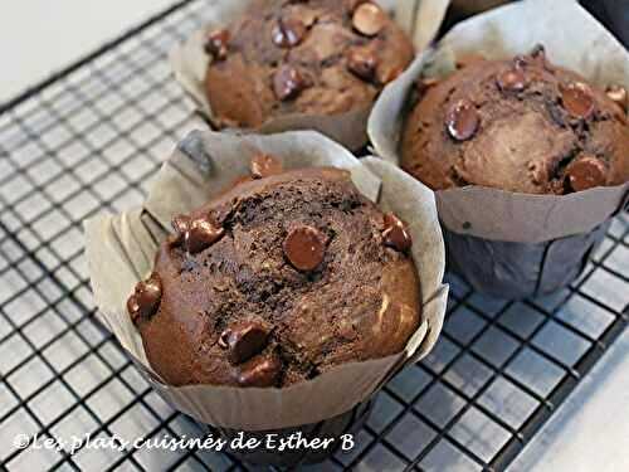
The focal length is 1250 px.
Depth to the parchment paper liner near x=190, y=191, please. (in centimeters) Roughly 36.1cm
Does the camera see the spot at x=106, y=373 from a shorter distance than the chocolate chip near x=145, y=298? No
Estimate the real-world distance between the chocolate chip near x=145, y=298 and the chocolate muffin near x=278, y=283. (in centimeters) Roughly 3.6cm
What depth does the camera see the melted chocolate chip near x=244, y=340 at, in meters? Roughly 0.304m
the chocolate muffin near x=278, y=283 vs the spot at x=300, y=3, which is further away The spot at x=300, y=3
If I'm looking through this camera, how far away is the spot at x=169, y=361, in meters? Roughly 0.320m
